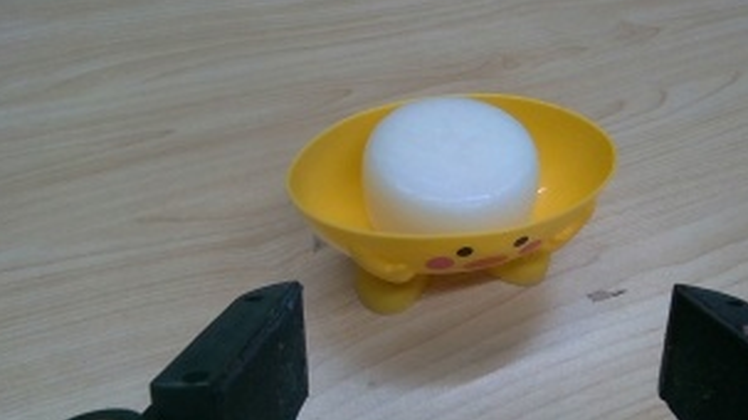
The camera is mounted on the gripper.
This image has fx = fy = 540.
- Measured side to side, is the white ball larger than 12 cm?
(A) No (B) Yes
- (A)
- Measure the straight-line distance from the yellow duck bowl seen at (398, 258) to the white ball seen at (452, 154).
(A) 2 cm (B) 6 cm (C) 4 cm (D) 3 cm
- (C)
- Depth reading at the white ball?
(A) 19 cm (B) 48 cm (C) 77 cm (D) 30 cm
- (A)
